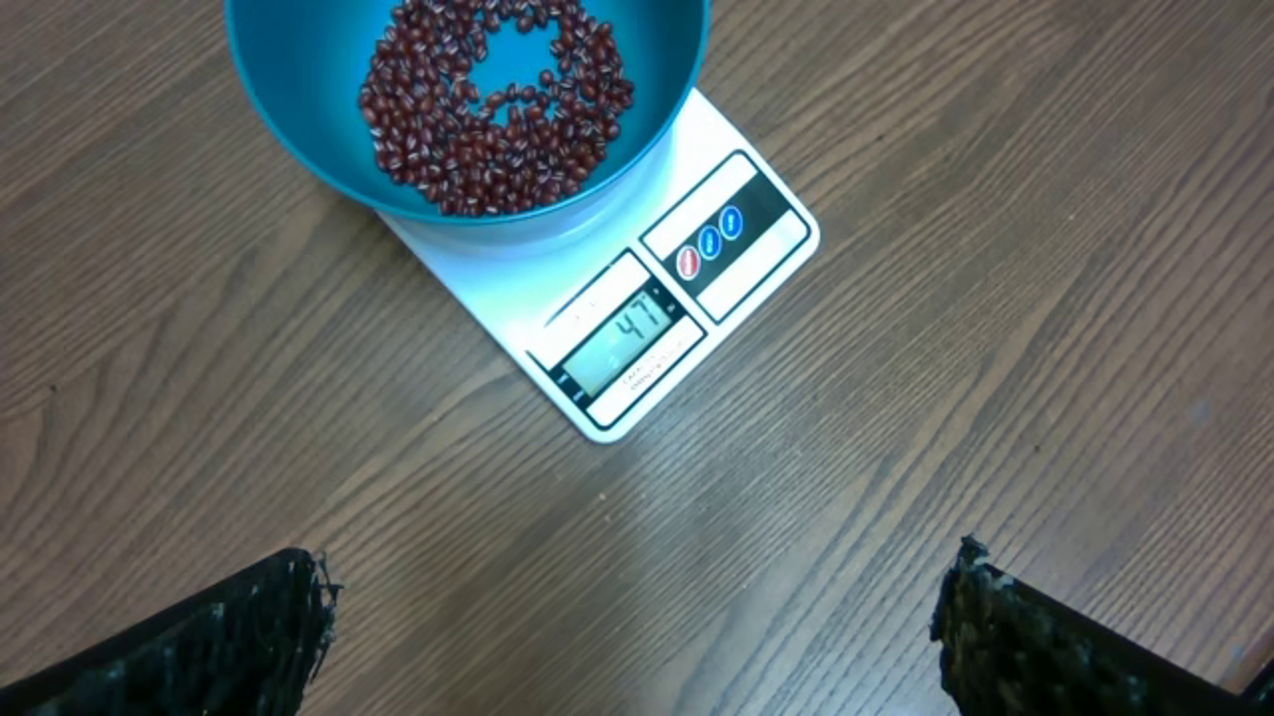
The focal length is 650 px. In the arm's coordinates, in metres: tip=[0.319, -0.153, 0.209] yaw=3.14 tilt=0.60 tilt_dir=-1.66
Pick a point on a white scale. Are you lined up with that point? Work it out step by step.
White scale: at (608, 287)
Going straight down, the gripper lands at: (610, 492)
Offset right in the image ≈ -0.002 m
Offset up in the image ≈ 0.094 m
Image right, in the arm's axes = (cos(yaw), sin(yaw)) = (cos(3.14), sin(3.14)) = (-1.000, 0.002)
Image up, in the arm's axes = (-sin(yaw), cos(yaw)) = (-0.002, -1.000)
Move = offset right × image right + offset up × image up = -0.002 × (-1.000, 0.002) + 0.094 × (-0.002, -1.000) = (0.002, -0.094) m
Target = tip + move = (0.319, -0.153) + (0.002, -0.094) = (0.321, -0.247) m
Distance to move = √(0.002² + (-0.094)²) = 0.094 m
Lined up (within 0.02 m)? 0.094 ≥ 0.02, so no
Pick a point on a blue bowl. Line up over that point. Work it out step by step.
Blue bowl: at (303, 40)
Going straight down, the gripper lands at: (610, 492)
Offset right in the image ≈ -0.124 m
Offset up in the image ≈ 0.177 m
Image right, in the arm's axes = (cos(yaw), sin(yaw)) = (cos(3.14), sin(3.14)) = (-1.000, 0.002)
Image up, in the arm's axes = (-sin(yaw), cos(yaw)) = (-0.002, -1.000)
Move = offset right × image right + offset up × image up = -0.124 × (-1.000, 0.002) + 0.177 × (-0.002, -1.000) = (0.124, -0.177) m
Target = tip + move = (0.319, -0.153) + (0.124, -0.177) = (0.443, -0.330) m
Distance to move = √(0.124² + (-0.177)²) = 0.216 m
Already lined up (within 0.02 m)? 0.216 ≥ 0.02, so no
